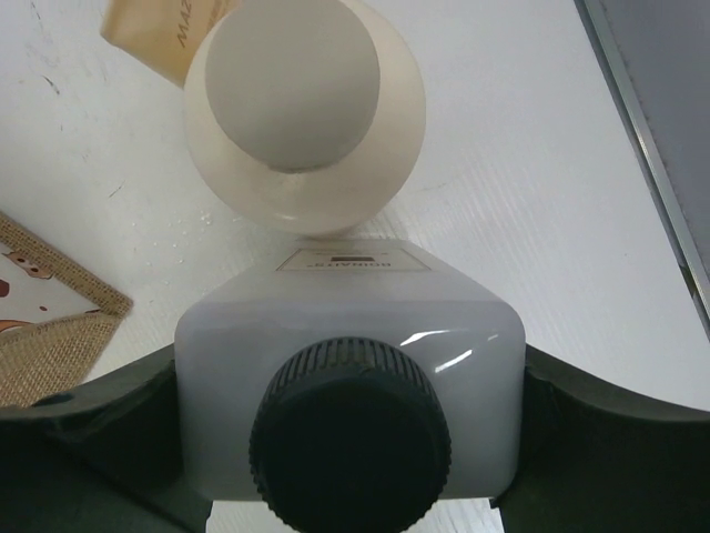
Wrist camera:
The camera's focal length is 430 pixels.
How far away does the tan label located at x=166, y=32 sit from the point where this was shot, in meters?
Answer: It's about 0.122 meters away.
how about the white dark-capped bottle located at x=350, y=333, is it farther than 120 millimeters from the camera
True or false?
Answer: false
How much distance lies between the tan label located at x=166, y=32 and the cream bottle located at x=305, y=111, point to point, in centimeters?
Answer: Best guess: 6.1 centimeters.
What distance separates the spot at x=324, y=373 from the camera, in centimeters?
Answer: The depth is 7.3 centimeters.
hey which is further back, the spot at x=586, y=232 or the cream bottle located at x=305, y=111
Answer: I'd go with the spot at x=586, y=232.
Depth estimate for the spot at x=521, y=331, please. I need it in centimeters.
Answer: Close to 9.1 centimeters.
